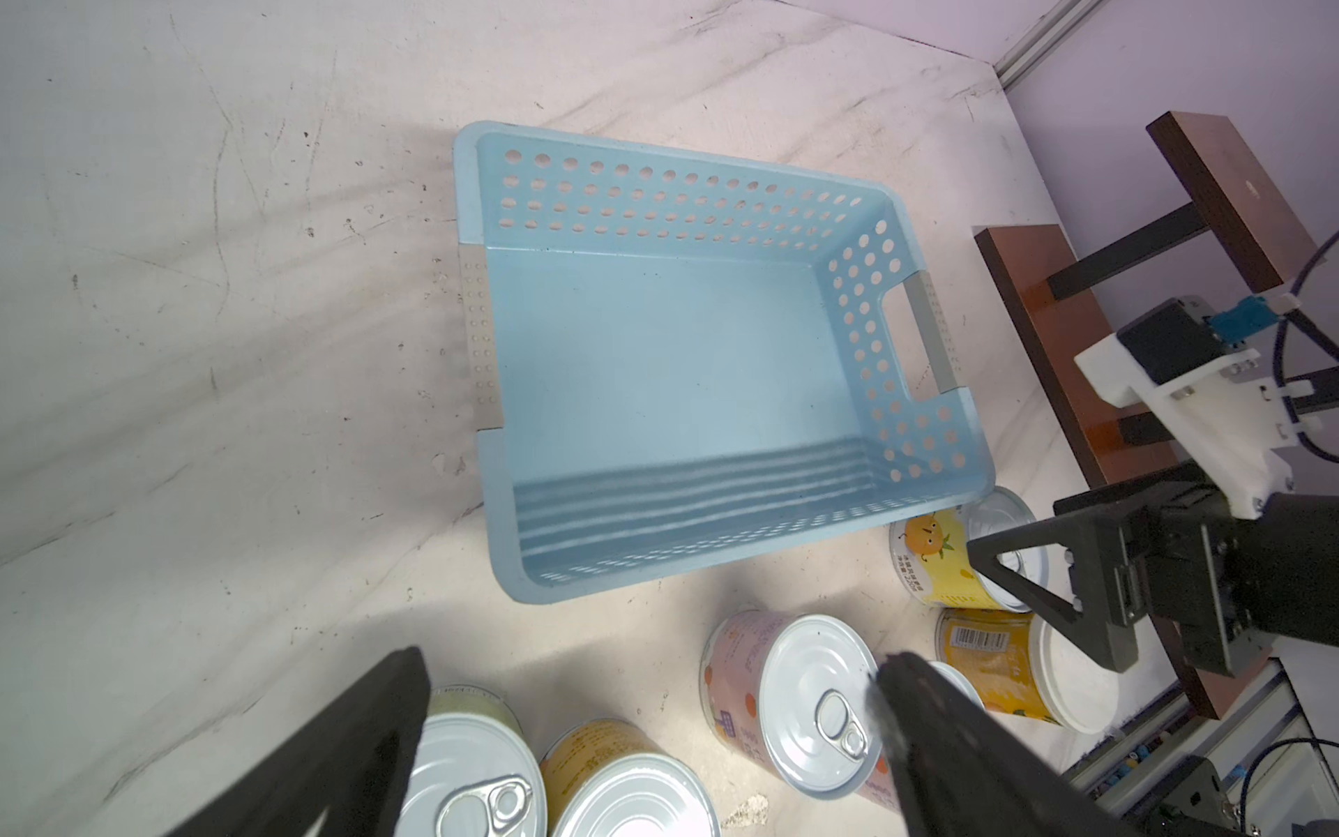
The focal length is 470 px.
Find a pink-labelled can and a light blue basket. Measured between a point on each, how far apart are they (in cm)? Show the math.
Pink-labelled can: pixel (788, 667), depth ≈ 22.9 cm
Light blue basket: pixel (718, 428), depth ≈ 32.3 cm
Gap across the image ≈ 10.8 cm
Depth gap = 32.3 − 22.9 = 9.4 cm
Distance = √(gap across the image² + depth gap²) = √(10.8² + 9.4²) = 14.3 cm
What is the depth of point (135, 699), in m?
0.187
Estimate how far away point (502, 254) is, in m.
0.298
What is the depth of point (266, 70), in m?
0.279
